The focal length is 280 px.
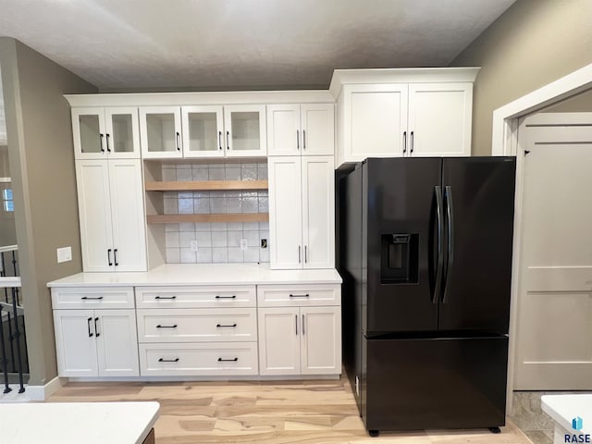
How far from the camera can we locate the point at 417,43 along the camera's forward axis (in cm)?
226

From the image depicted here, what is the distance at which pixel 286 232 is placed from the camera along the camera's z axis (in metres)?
2.62

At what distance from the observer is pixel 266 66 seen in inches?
99.7

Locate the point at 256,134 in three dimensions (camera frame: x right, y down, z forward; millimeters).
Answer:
(-369, -820, 2631)

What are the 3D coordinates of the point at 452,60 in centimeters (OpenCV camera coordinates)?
(142, -146, 254)

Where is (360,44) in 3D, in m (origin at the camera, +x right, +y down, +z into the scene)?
(0.51, -1.41, 2.24)

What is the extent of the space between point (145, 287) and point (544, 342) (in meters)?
3.29

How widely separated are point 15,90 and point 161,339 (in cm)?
223

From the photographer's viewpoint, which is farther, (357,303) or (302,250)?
(302,250)

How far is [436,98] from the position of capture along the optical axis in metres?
2.20

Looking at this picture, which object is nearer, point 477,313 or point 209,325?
point 477,313

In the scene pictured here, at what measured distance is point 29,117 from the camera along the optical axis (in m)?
2.20

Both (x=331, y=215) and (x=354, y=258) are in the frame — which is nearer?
(x=354, y=258)

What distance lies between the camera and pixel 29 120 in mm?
2197

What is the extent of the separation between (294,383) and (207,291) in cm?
110

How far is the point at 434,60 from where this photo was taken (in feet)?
8.39

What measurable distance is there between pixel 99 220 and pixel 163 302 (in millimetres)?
1051

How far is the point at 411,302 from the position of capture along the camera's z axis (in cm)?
183

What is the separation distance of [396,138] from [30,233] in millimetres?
2961

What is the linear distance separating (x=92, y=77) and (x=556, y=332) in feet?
15.3

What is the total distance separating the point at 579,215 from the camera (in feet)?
7.13
